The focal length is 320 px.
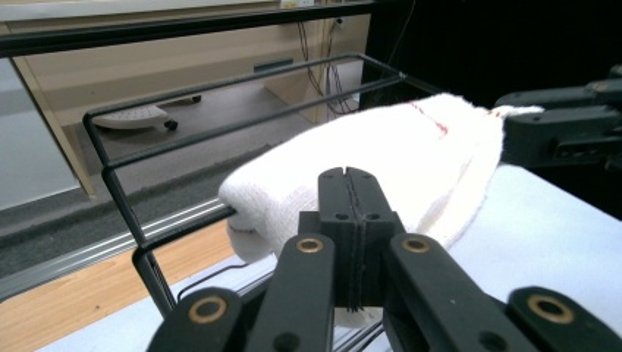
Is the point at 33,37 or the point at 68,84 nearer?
the point at 33,37

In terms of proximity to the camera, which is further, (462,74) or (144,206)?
(462,74)

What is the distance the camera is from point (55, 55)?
100.6cm

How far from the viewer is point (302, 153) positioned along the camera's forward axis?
10.3cm

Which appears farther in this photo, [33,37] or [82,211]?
[82,211]

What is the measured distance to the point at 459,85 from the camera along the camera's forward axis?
4.624 ft

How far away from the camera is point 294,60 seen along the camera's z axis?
1.548 meters

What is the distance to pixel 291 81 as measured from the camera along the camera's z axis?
6.162 ft

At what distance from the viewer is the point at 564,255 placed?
44.3 centimetres

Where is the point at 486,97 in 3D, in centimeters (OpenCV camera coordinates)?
(73.6, -32.6, 131.9)

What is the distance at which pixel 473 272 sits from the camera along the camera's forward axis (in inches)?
16.31

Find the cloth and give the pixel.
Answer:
[382, 147]

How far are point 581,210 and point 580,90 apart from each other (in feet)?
1.663

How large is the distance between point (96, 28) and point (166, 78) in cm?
48.7

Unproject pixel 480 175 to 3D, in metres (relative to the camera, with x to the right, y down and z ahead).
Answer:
(0.069, 0.000, 0.128)

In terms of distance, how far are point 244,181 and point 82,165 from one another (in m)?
1.468

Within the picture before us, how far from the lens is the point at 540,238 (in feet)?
1.530

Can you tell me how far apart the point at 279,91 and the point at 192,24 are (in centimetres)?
117.4
